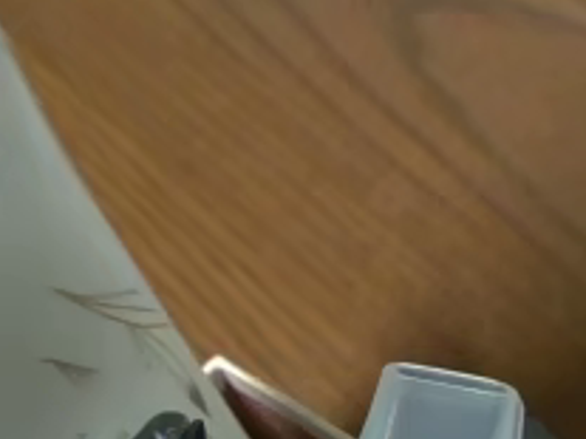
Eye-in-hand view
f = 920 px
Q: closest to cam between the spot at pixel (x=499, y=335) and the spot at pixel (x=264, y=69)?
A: spot at pixel (x=499, y=335)
